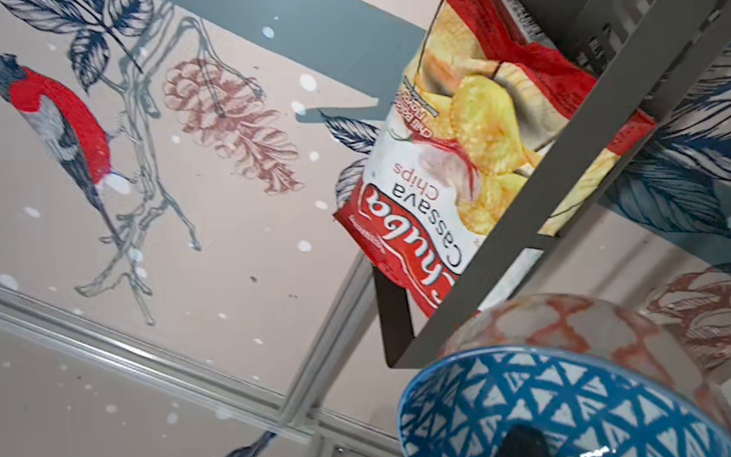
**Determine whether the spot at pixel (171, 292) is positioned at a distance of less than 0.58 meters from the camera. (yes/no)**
no

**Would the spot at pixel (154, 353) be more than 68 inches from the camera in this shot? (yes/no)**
no

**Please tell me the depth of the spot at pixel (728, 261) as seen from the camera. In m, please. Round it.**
From the lens, the spot at pixel (728, 261) is about 0.56 meters away.

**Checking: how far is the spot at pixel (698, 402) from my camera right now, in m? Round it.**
Seen from the camera, the spot at pixel (698, 402) lies at a depth of 0.15 meters.

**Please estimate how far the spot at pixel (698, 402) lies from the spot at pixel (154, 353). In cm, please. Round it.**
The segment joining the spot at pixel (698, 402) and the spot at pixel (154, 353) has a length of 86 centimeters.

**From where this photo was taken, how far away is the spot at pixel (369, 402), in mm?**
The camera is separated from the spot at pixel (369, 402) by 888 millimeters.

